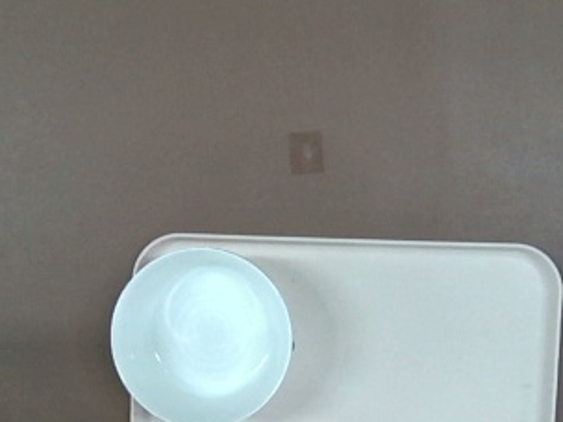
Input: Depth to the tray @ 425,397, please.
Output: Approx. 509 mm
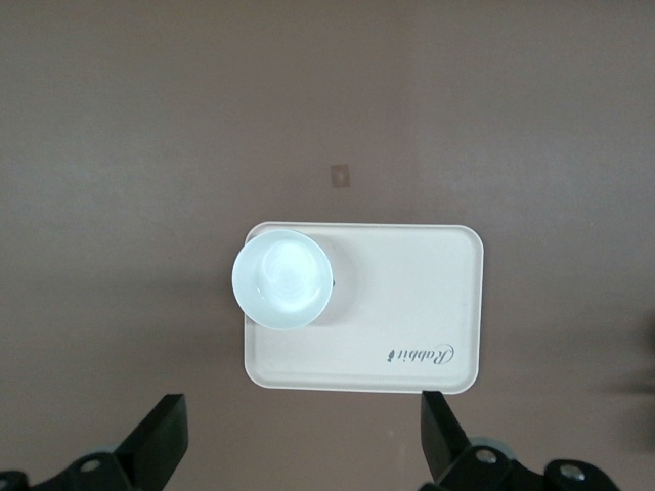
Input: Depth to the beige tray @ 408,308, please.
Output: Approx. 516 mm
